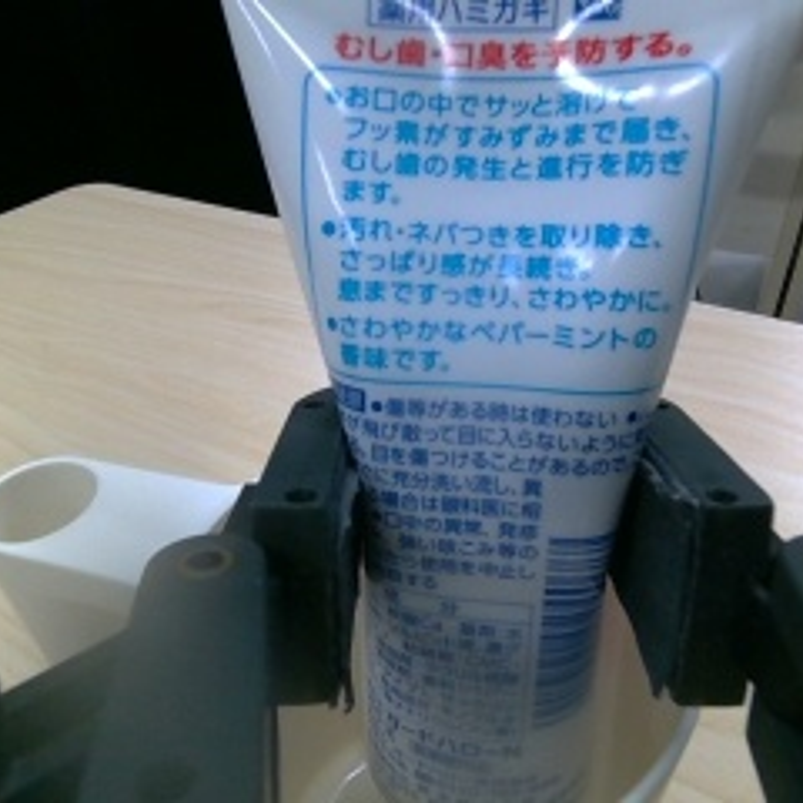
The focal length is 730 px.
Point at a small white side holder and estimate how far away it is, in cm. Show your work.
Location: (71, 520)
Endpoints: (4, 591), (176, 475)
Size in pixels = √((176 − 4)² + (591 − 475)²) = 207 px
Physical size ≈ 3.2 cm
Depth = focal length × physical size / size in pixels = 730 × 3.2 / 207 = 11.3 cm
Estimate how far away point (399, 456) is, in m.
0.080
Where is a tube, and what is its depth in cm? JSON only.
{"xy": [506, 142], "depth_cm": 7.0}
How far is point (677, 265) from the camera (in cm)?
7.1
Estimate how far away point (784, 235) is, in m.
1.357
